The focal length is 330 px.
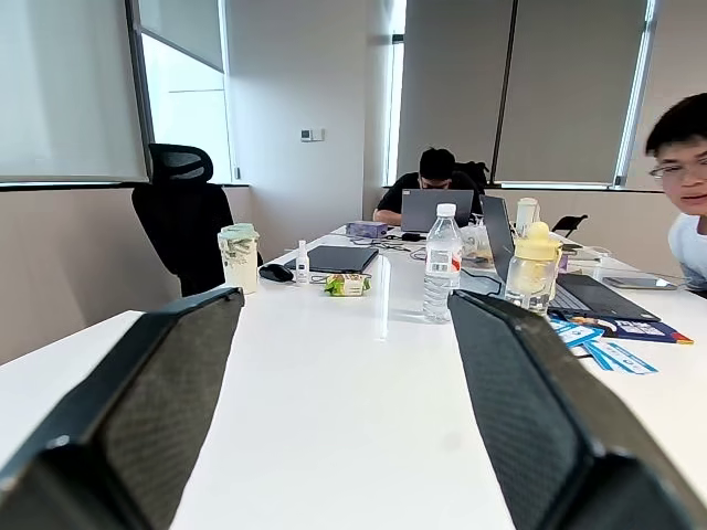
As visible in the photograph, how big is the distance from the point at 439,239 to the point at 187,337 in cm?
56.2

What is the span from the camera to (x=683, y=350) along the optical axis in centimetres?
53.6

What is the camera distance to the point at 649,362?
50.4 centimetres

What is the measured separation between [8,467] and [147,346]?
0.080 feet

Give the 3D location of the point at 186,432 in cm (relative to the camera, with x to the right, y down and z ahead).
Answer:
(-3.5, 3.1, 6.9)

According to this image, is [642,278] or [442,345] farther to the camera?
[642,278]

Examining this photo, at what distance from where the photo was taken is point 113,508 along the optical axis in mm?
53

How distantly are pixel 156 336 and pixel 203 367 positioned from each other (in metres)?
0.02

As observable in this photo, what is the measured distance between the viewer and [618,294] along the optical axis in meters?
0.77

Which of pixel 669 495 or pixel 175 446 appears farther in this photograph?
pixel 175 446

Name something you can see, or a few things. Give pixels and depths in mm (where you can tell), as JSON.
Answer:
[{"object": "blue cards", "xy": [602, 346], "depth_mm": 549}, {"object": "long white table", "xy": [333, 366]}, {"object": "water bottle", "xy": [442, 266]}]

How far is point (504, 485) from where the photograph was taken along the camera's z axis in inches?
2.73

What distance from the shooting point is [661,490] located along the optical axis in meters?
0.04

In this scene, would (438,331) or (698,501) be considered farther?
(438,331)

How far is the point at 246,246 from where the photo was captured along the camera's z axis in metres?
0.73

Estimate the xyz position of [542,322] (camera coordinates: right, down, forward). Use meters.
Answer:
(0.038, 0.008, 0.069)

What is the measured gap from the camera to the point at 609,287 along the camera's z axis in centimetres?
82.8

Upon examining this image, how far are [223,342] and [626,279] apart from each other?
43.14 inches
